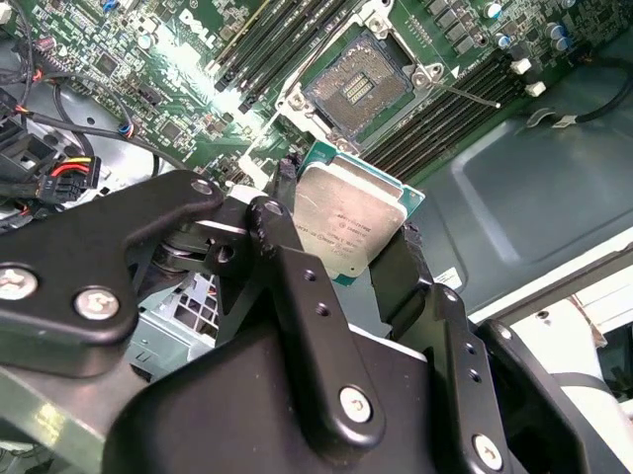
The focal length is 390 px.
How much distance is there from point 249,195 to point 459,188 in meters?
0.20

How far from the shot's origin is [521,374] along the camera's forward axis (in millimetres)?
100

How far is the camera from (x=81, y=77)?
0.26m

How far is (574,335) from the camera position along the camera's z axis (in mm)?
376

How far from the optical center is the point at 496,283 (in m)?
0.20

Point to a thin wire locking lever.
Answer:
(482, 100)

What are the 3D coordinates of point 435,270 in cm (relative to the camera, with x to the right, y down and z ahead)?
(7.5, 2.2, 24.3)

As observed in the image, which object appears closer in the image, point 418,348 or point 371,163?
point 418,348

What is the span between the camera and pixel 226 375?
6.4 centimetres

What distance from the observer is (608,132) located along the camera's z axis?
0.21m

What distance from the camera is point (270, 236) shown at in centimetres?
9.9

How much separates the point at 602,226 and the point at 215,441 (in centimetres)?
20.2

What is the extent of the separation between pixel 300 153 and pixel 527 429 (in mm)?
243

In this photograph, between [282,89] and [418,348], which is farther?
[282,89]

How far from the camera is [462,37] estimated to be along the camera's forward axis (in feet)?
0.82

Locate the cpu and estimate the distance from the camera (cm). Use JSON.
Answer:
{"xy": [350, 212], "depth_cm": 14.3}

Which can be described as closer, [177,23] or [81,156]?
[177,23]

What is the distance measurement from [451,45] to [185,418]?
0.896 ft

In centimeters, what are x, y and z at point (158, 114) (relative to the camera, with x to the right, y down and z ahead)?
(-11.5, -8.9, 28.6)
